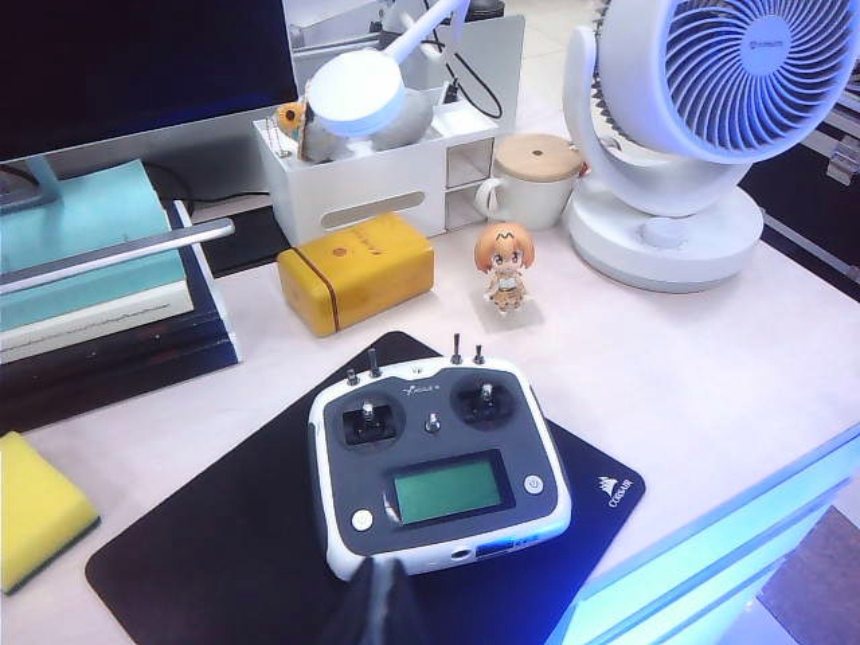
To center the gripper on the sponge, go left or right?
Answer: Left
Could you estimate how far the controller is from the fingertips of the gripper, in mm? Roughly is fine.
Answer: About 332 millimetres
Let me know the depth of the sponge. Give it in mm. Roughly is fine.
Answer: About 419 millimetres
